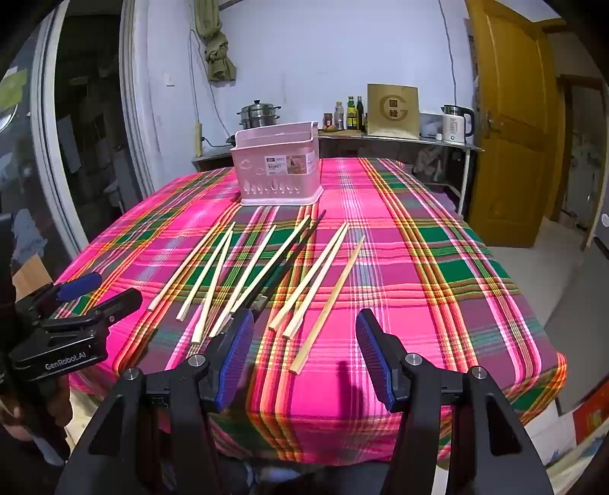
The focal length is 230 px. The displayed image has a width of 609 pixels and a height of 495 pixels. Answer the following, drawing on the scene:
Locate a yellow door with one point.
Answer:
(509, 114)

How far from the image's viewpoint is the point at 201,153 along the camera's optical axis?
1366mm

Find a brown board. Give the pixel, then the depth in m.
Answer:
(392, 110), 1.012 m

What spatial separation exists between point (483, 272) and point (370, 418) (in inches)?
7.87

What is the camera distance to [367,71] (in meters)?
1.216

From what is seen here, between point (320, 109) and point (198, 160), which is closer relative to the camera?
point (198, 160)

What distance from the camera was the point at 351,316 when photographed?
0.188m

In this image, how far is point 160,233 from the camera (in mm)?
365

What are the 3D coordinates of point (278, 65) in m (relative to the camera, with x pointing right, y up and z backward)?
(-0.177, 1.394, -1.294)

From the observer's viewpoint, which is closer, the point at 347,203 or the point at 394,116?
the point at 347,203

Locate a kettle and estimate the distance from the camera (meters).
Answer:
(455, 123), 0.941 meters

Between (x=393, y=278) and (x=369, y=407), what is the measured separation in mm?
131

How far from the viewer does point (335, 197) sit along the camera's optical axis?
0.405m

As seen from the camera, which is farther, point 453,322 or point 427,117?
point 427,117

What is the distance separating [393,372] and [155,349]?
0.196m

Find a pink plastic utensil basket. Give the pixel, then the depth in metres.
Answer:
[277,167], 0.365 metres

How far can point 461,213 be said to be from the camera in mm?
1259

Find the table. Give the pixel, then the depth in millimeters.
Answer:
(475, 285), 191 millimeters

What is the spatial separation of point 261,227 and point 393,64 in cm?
167.5

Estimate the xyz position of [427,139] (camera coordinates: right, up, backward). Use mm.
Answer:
(729, 681, -1106)

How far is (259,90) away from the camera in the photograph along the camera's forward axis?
4.699 ft

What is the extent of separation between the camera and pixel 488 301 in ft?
0.563
